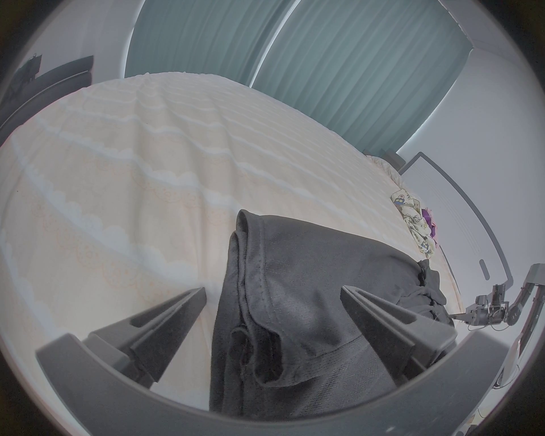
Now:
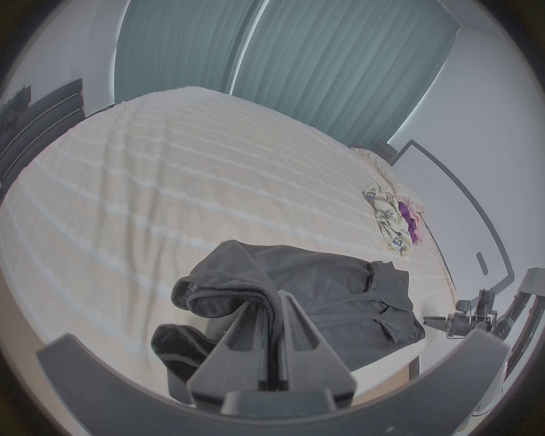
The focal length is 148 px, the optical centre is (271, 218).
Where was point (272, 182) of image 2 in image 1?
[336, 178]
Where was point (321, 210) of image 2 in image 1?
[377, 211]
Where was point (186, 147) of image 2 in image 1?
[244, 124]
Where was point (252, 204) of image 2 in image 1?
[334, 197]
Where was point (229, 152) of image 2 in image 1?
[288, 140]
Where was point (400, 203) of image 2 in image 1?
[423, 210]
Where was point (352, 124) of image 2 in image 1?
[366, 132]
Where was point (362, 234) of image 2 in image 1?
[403, 236]
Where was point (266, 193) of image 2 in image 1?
[338, 187]
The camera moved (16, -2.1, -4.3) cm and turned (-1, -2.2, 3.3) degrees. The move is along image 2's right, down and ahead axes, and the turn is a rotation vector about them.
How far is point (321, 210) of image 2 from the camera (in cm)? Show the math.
In image 1: (377, 211)
Lens distortion: too large to triangulate
Estimated depth ≈ 37.1 cm
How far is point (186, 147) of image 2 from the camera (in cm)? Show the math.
In image 1: (244, 124)
Lens distortion: too large to triangulate
Estimated depth ≈ 32.3 cm
